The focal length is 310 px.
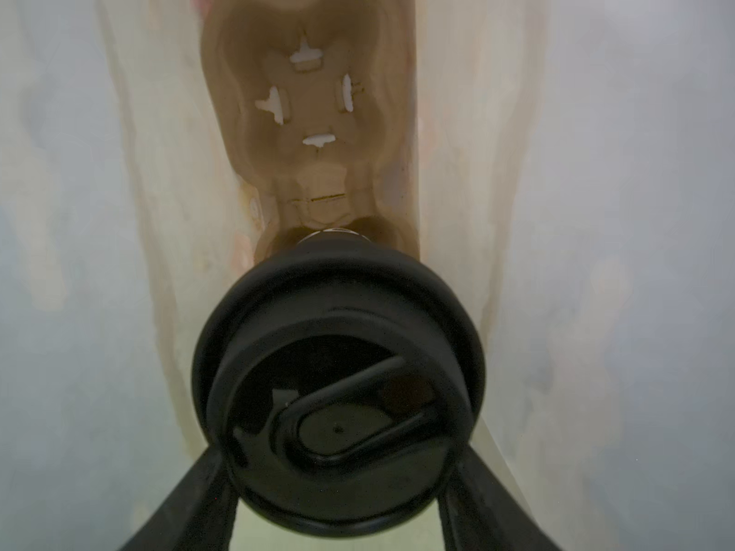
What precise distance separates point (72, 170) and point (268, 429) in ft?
0.66

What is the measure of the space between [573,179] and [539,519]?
24.6 centimetres

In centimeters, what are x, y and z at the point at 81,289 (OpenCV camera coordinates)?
(-18.5, 0.9, 18.2)

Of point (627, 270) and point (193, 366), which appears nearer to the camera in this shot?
point (193, 366)

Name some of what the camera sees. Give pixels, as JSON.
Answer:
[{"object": "brown cup carrier", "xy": [308, 120]}, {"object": "lid", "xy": [329, 285]}, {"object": "takeout coffee", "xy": [338, 418]}]

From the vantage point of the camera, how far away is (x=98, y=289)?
0.18 meters

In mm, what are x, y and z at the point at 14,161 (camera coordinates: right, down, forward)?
(-211, -64, 161)

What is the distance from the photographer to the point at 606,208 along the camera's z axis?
0.641 ft

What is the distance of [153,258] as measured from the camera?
0.604 ft

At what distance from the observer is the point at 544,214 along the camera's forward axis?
19.5 cm

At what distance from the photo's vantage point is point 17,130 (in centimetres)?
15.8

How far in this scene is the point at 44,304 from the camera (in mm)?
181

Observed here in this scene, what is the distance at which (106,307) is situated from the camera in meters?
0.19

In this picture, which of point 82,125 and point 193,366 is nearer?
point 193,366

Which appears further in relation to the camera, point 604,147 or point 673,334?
point 673,334

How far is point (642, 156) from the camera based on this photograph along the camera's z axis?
7.43 inches

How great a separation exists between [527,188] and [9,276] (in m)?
0.33

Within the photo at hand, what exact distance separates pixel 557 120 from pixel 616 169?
0.143ft
